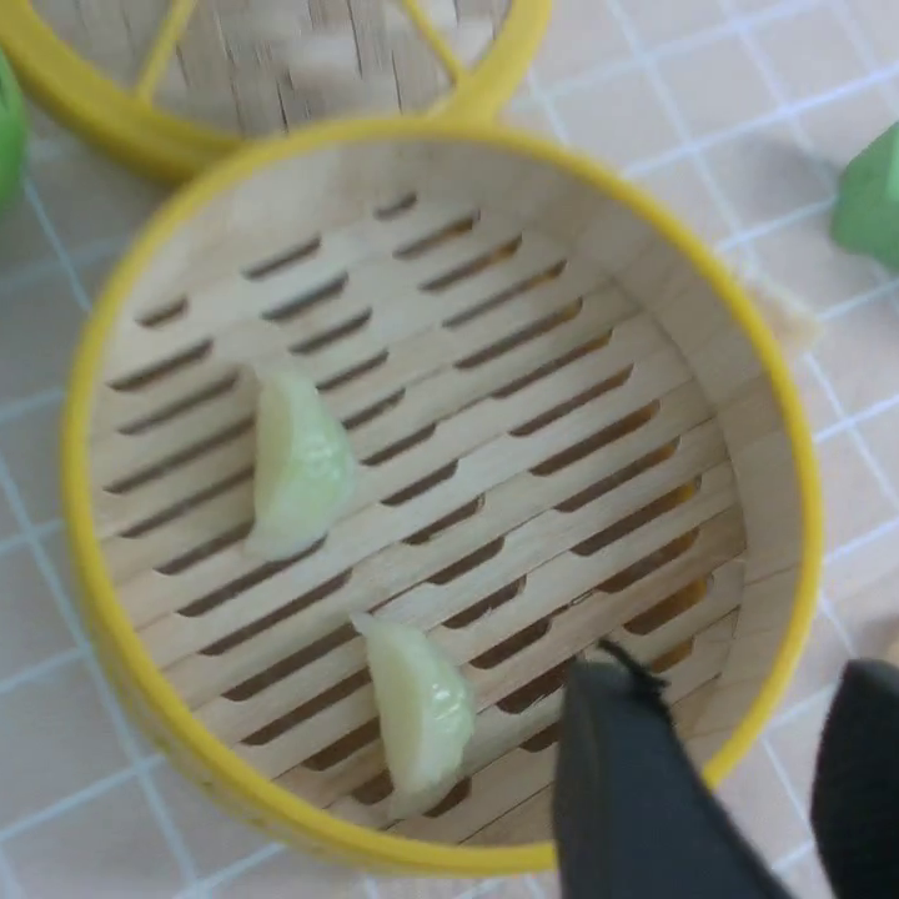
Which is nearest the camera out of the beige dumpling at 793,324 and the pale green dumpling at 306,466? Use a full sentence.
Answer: Out of the beige dumpling at 793,324 and the pale green dumpling at 306,466, closest to the camera is the pale green dumpling.
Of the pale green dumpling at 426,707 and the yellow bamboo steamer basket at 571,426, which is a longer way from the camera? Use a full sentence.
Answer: Comparing how far the pale green dumpling at 426,707 and the yellow bamboo steamer basket at 571,426 are from the camera, the farther is the yellow bamboo steamer basket.
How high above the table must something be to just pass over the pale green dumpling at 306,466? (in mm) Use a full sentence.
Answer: Measured up from the table, the highest point of the pale green dumpling at 306,466 is at 56 millimeters.
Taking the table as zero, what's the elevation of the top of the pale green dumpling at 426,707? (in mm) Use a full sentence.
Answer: Measured up from the table, the highest point of the pale green dumpling at 426,707 is at 55 millimeters.
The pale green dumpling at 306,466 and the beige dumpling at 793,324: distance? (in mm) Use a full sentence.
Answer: As the crow flies, the pale green dumpling at 306,466 to the beige dumpling at 793,324 is 213 millimeters.
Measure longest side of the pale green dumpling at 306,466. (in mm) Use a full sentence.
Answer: The object referred to as the pale green dumpling at 306,466 is roughly 51 millimeters long.
